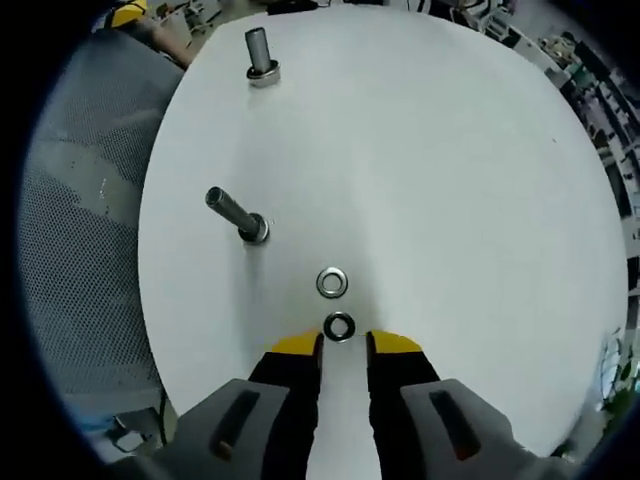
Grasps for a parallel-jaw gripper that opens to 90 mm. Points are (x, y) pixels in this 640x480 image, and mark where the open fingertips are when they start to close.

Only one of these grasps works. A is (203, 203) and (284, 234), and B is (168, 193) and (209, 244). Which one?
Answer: A

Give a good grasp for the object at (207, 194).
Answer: [[222, 240], [256, 194]]

